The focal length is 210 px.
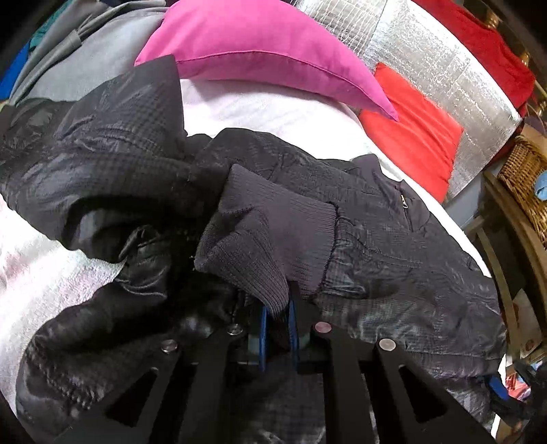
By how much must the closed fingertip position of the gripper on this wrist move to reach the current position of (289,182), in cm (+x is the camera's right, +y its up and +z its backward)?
(1.3, 7.9, -4.7)

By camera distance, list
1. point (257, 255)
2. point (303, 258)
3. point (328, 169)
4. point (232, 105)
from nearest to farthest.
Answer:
point (257, 255)
point (303, 258)
point (328, 169)
point (232, 105)

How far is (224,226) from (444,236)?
0.350 meters

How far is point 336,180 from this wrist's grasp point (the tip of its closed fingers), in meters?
0.138

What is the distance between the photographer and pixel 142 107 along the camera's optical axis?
3.94 inches

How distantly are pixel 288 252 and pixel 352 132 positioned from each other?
295 mm

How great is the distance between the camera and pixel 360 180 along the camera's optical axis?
240 millimetres

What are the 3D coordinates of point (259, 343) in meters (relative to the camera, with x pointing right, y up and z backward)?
(-0.005, -0.042, -0.072)

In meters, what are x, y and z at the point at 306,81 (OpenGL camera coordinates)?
(0.045, 0.212, -0.231)

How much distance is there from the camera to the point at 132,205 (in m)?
0.075

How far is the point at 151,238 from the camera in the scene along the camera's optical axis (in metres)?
0.083

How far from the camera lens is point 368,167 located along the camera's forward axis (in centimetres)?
28.2

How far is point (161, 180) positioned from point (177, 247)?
0.111ft

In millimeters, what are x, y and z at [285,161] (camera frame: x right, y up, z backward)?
(11, 70, -193)

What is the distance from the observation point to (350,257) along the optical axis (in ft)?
0.486

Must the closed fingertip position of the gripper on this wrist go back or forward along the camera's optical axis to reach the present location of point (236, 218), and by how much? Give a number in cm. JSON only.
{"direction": "back", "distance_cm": 2.2}

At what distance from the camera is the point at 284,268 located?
12.0 cm

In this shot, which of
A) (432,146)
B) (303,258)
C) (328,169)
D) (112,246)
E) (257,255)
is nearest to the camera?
(112,246)

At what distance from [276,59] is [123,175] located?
22.0cm

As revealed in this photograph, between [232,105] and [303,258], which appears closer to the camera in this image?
[303,258]

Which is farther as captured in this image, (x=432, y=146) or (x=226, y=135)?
(x=432, y=146)

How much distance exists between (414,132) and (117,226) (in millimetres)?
691

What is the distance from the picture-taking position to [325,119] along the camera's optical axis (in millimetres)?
289

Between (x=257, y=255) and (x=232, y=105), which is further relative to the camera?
(x=232, y=105)

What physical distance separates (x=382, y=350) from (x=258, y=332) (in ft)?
0.162

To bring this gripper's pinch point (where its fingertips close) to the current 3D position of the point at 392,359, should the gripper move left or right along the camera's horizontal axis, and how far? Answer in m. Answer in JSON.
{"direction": "right", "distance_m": 0.042}

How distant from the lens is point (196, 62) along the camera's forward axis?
15.4 cm
